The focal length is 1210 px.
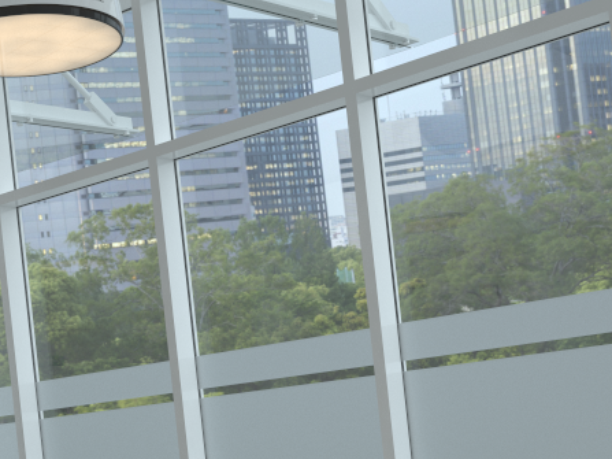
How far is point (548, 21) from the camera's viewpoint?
6490 mm

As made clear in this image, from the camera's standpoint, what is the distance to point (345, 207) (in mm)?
7393

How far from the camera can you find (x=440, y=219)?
22.9 feet

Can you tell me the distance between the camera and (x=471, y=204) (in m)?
6.88

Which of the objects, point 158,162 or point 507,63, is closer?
point 507,63

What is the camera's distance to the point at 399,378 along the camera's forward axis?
277 inches

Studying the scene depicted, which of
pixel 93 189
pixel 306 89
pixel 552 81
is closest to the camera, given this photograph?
pixel 552 81

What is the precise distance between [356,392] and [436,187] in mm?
1287

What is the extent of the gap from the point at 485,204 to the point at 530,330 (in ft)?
2.42

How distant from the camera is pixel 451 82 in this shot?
7.01 meters

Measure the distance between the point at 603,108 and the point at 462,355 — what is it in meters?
1.48

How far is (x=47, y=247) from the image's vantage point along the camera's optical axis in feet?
29.3

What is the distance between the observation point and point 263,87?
782cm

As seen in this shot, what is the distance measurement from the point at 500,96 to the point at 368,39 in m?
0.96

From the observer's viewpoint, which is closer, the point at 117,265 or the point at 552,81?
the point at 552,81

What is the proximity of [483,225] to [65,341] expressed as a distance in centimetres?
344

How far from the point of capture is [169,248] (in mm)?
8035

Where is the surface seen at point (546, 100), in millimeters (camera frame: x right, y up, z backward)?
(1247, 650, -6650)

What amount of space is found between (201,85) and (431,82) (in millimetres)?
1728

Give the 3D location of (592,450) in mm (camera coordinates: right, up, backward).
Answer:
(1485, -1142, -6338)

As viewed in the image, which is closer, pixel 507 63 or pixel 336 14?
pixel 507 63

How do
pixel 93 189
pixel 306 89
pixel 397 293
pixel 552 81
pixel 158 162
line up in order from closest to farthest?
pixel 552 81 → pixel 397 293 → pixel 306 89 → pixel 158 162 → pixel 93 189

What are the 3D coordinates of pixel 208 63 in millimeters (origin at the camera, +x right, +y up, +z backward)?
(-636, 1056, -8102)
